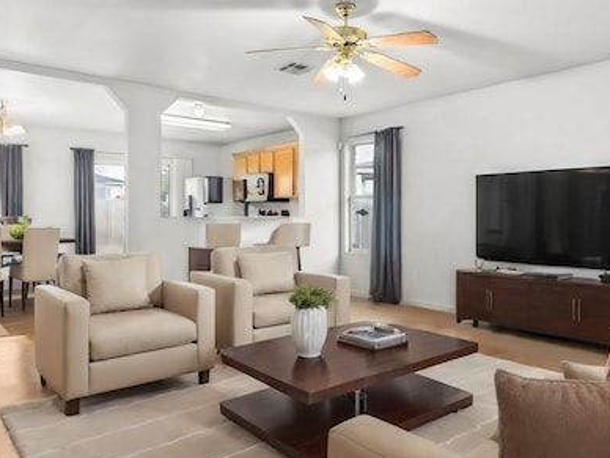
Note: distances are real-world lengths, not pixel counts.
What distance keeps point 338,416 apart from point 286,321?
62.1 inches

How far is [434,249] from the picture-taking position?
6.21 m

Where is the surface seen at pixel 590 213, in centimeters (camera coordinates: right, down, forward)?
(257, -14, 452)

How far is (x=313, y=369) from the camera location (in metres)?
2.64

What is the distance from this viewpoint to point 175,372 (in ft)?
11.4

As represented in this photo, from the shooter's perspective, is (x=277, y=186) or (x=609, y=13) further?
(x=277, y=186)

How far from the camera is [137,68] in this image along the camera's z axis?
504 centimetres

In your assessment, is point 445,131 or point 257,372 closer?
point 257,372

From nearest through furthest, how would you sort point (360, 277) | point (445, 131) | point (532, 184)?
point (532, 184) → point (445, 131) → point (360, 277)

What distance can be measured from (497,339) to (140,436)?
10.9ft

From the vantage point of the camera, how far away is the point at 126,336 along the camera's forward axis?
10.7 feet

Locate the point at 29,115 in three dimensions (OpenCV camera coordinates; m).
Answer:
(-3.87, -1.61, 7.65)

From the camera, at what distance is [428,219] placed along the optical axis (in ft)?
20.6

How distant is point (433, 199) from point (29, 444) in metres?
4.73

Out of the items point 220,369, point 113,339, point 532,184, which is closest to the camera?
point 113,339

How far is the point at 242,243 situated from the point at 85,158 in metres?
3.55

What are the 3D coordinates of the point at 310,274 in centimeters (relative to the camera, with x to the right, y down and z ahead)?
(6, 40, 468)

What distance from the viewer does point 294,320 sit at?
283 centimetres

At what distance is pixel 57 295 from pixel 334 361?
5.72 ft

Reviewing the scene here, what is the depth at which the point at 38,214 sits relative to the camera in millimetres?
8546

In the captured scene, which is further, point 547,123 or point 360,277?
point 360,277

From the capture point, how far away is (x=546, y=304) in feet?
15.1

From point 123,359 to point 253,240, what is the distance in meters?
3.94
